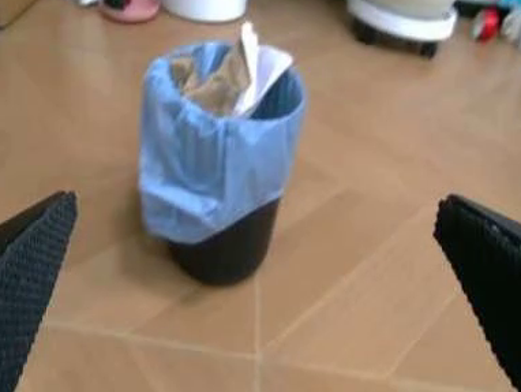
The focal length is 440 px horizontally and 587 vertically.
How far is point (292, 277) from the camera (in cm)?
79.2
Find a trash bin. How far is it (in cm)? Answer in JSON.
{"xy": [213, 171], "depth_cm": 61.3}
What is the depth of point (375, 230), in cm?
90.7
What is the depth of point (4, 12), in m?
1.345
